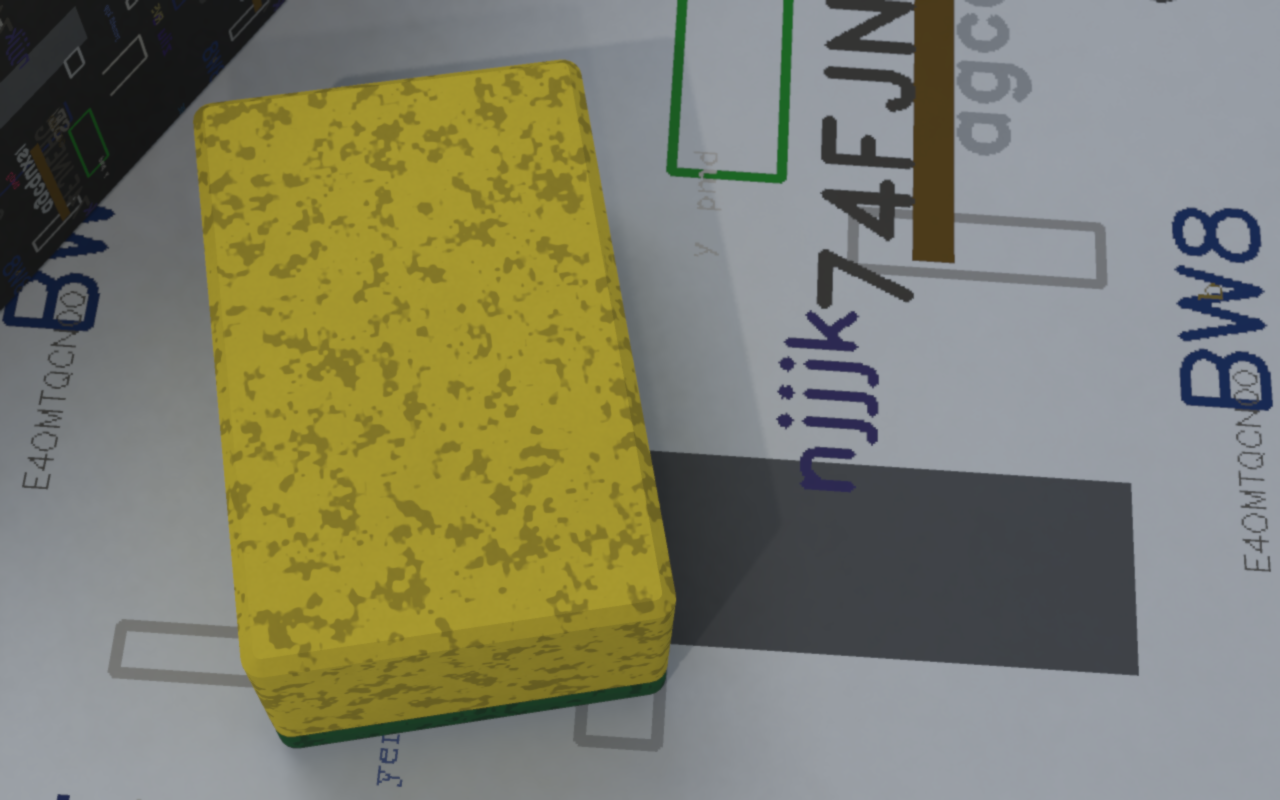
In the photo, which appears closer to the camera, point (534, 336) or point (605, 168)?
point (534, 336)

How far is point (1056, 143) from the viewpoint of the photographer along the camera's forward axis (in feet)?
1.19

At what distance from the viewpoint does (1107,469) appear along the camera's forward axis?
336 mm

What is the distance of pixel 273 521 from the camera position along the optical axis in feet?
0.94

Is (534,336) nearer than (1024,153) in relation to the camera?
Yes

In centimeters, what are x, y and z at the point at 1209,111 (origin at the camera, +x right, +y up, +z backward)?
(10.2, 5.2, -36.5)

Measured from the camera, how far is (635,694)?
31.6 cm

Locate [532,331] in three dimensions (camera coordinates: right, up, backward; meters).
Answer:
(-0.016, 0.010, -0.298)

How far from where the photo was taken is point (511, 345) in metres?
0.30

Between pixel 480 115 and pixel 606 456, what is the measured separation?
0.197ft

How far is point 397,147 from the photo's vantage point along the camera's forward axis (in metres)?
0.31

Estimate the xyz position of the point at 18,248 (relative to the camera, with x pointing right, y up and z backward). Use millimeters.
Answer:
(-102, 25, -336)

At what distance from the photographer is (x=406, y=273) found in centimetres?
30.2

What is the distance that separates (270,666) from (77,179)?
106mm

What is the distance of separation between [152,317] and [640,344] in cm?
8.2

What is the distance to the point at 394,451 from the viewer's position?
290mm

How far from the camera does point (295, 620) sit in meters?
0.28

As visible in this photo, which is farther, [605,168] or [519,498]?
[605,168]

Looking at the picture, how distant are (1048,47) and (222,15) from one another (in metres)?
0.15

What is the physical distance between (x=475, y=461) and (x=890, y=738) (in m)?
0.08

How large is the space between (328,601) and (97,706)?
0.188ft
